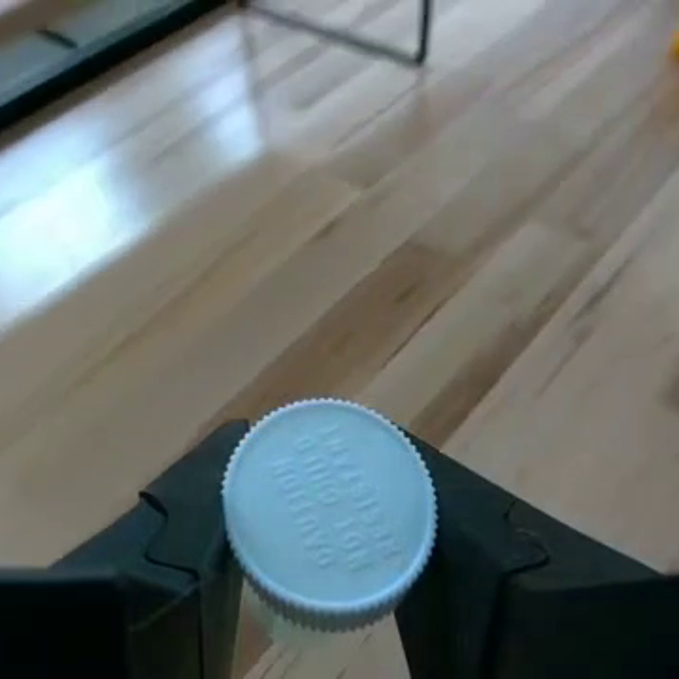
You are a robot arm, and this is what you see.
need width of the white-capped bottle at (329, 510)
That'd be about 2.6 cm.

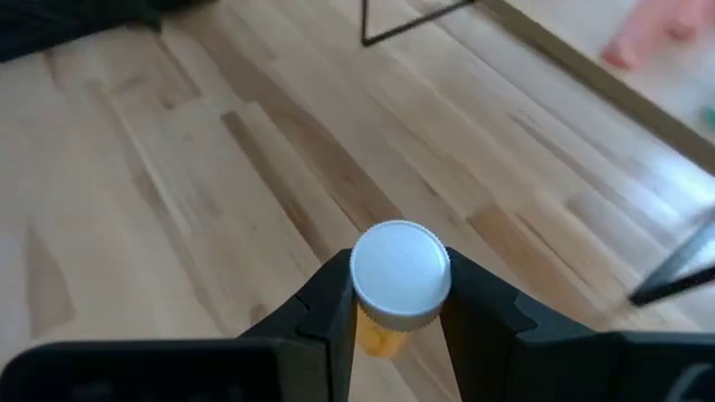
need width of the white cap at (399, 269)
That'd be about 2.6 cm.

